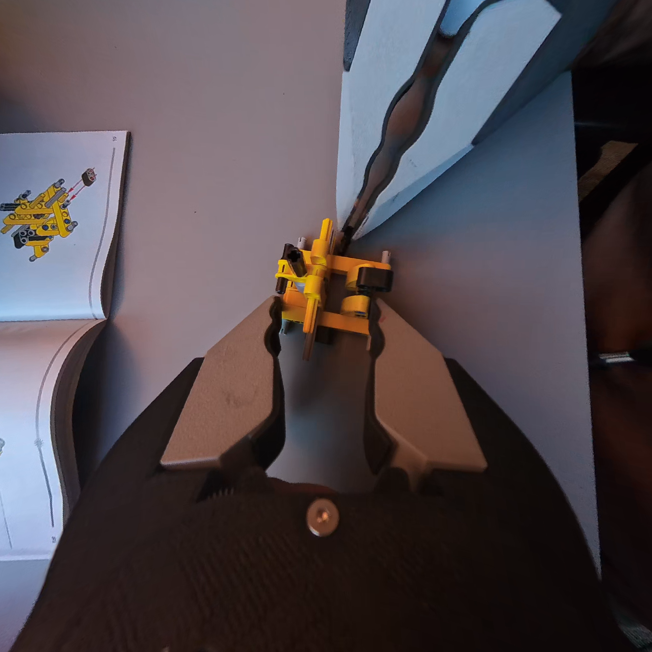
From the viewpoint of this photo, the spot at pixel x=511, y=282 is 15.7 centimeters away.
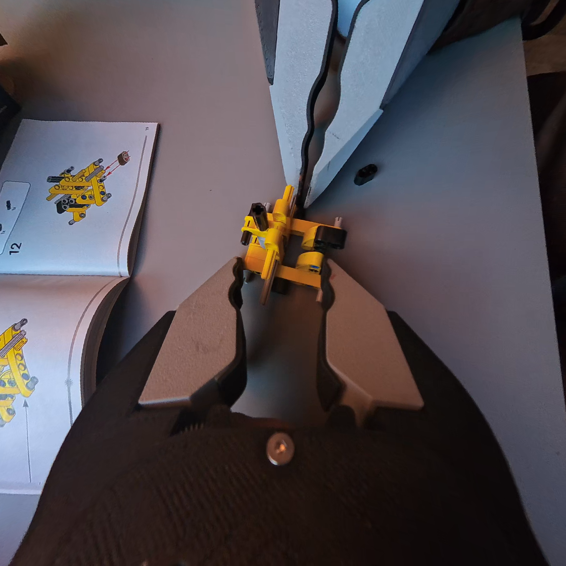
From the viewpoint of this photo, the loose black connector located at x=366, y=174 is 16.1 centimeters away.
